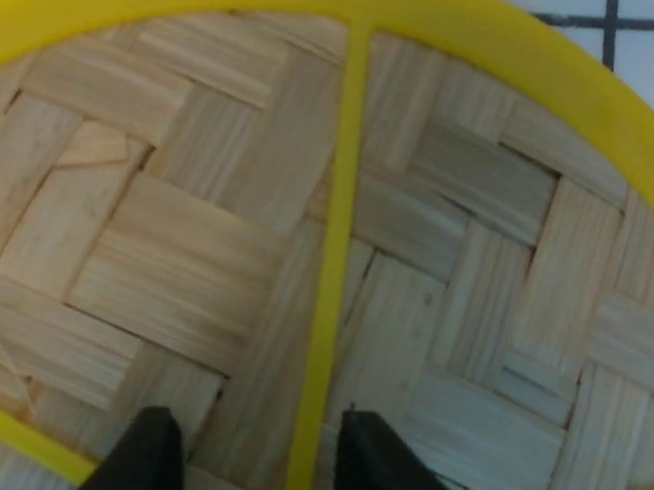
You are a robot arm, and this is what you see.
| lens-to-lid at (169, 238) distance | 5.1 inches |
| lens-to-point (12, 114) distance | 5.2 inches |
| lens-to-point (401, 394) distance | 5.2 inches |
| lens-to-point (575, 392) distance | 5.6 inches |
| lens-to-point (624, 49) distance | 6.9 inches |
| lens-to-point (543, 330) distance | 5.6 inches |
